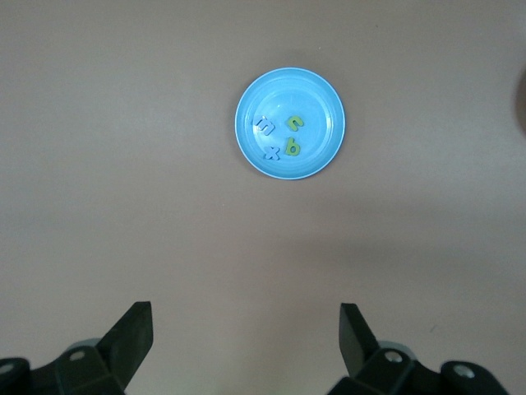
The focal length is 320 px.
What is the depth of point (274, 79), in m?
0.578
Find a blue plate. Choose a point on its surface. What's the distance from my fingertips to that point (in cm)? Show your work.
Where the fingertips would meet: at (245, 321), depth: about 16.4 cm
Blue plate: at (289, 114), depth: about 59.5 cm
Forward = object depth - fingertip depth = 59.5 - 16.4 = 43.1 cm
Right of the fingertips: about 5.5 cm
Down from the fingertips: about -22.3 cm
Total distance = sqrt(forward^2 + right^2 + down^2) = sqrt(43.1^2 + 5.5^2 + (-22.3)^2) = 48.8 cm
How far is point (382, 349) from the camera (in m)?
0.111
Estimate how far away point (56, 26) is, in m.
0.586
